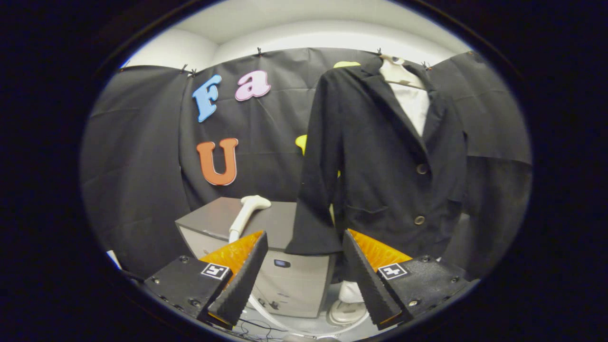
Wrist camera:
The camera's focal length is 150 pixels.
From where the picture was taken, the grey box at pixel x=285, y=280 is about 33.7 cm away.
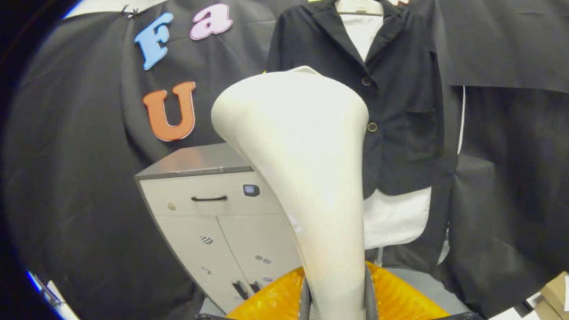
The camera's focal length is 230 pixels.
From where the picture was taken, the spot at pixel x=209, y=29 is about 64.8 cm away.
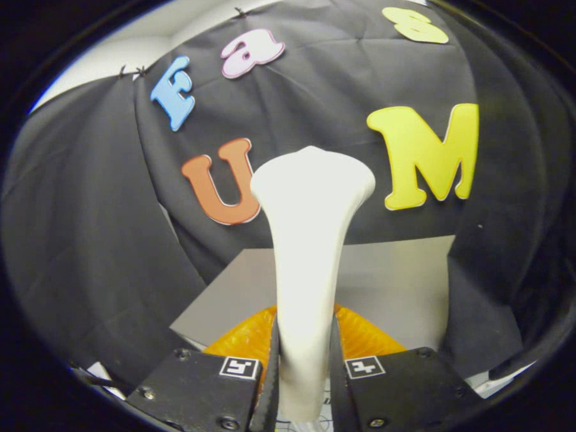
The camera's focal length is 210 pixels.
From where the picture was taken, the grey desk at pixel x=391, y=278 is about 28.7 cm away.
